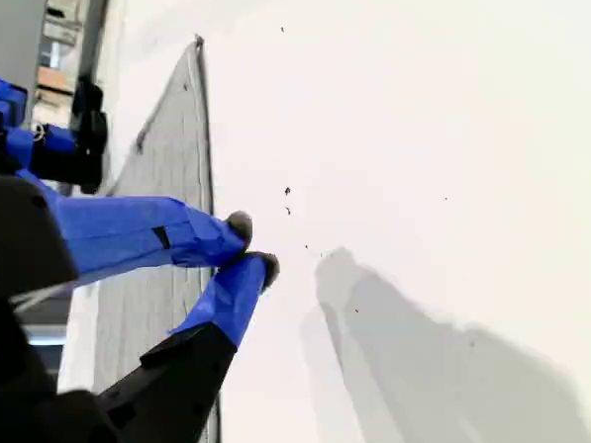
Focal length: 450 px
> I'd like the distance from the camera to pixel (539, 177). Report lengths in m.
0.097
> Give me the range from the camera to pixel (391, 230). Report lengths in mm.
128
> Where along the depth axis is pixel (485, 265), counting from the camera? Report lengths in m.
0.104
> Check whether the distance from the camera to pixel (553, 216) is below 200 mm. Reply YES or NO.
YES.
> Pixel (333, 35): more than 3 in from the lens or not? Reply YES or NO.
YES.
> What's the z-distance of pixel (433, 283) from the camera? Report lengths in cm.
11.5
